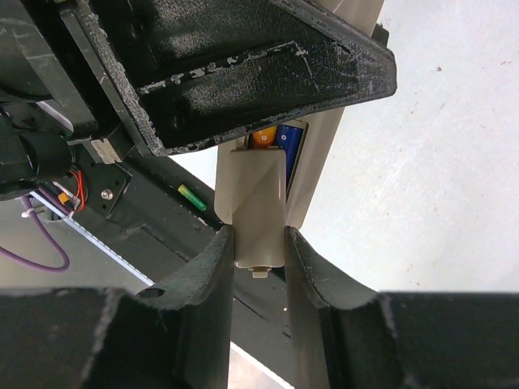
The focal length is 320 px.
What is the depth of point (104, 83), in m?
0.09
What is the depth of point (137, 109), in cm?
9.8
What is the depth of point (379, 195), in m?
0.35
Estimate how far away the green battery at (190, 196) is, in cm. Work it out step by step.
Physical span: about 4.5 cm
Opposite edges: (179, 186), (205, 209)
Span in pixels = sqrt((205 - 179)^2 + (209 - 186)^2) = 35 px
Distance from the camera = focal length * physical span / span in pixels = 320 * 4.5 / 35 = 41.1 cm
